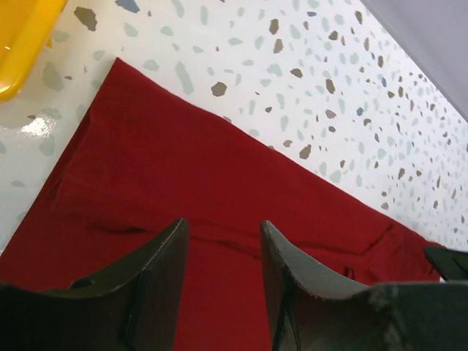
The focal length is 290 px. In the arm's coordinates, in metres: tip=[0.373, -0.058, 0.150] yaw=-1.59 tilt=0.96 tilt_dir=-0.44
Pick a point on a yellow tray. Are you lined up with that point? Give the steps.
Yellow tray: pixel (18, 58)
Spot straight below the gripper: (156, 204)
Error right in the picture: about -0.095 m
Error up in the picture: about 0.092 m
Picture right, in the arm's axes = (cos(yaw), sin(yaw)) = (cos(-1.59), sin(-1.59)) = (-0.019, -1.000)
Picture up, in the arm's axes = (-sin(yaw), cos(yaw)) = (1.000, -0.019)
Move = error right * picture right + error up * picture up = -0.095 * (-0.019, -1.000) + 0.092 * (1.000, -0.019) = (0.094, 0.093) m
Goal = tip + move = (0.373, -0.058) + (0.094, 0.093) = (0.467, 0.035) m
Distance to move = sqrt(0.094^2 + 0.093^2) = 0.132 m
Lined up (within 0.02 m)? 0.132 >= 0.02, so no
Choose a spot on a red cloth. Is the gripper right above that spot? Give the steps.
Red cloth: pixel (150, 160)
Spot straight below the gripper: (156, 204)
Error right in the picture: about -0.006 m
Error up in the picture: about 0.040 m
Picture right, in the arm's axes = (cos(yaw), sin(yaw)) = (cos(-1.59), sin(-1.59)) = (-0.019, -1.000)
Picture up, in the arm's axes = (-sin(yaw), cos(yaw)) = (1.000, -0.019)
Move = error right * picture right + error up * picture up = -0.006 * (-0.019, -1.000) + 0.040 * (1.000, -0.019) = (0.040, 0.005) m
Goal = tip + move = (0.373, -0.058) + (0.040, 0.005) = (0.413, -0.053) m
Distance to move = sqrt(0.040^2 + 0.005^2) = 0.040 m
Lined up (within 0.02 m)? 0.040 >= 0.02, so no
